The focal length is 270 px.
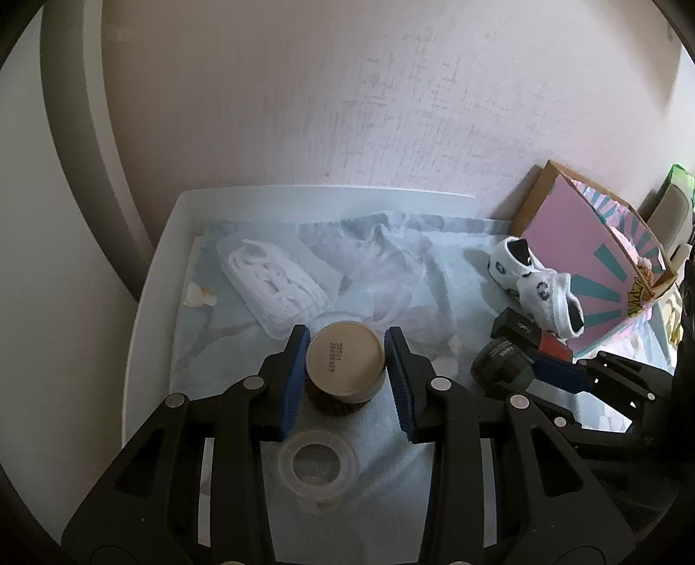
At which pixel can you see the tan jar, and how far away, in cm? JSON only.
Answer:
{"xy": [345, 363], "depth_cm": 11.1}

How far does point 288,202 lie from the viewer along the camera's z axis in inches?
8.57

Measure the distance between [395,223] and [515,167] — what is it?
0.479 ft

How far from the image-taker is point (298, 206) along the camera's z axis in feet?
0.729

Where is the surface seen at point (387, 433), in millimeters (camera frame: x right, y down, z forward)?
(26, 92, 145)

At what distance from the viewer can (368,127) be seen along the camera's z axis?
0.586ft

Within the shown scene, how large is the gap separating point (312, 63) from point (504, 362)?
0.771ft

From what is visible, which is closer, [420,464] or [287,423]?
[287,423]

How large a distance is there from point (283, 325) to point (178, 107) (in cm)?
18.1

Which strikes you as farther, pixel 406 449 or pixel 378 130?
pixel 378 130

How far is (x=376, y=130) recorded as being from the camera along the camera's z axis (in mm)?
181

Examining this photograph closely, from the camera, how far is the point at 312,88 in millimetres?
148

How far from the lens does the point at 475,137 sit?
0.620 ft

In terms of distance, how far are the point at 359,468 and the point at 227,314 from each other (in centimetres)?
13.5

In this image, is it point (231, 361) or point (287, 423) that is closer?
point (287, 423)

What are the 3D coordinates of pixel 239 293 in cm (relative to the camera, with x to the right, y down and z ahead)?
(-7.8, 0.7, 18.5)

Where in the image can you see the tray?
(156, 287)

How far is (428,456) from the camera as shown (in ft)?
0.453

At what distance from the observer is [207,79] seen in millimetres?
125
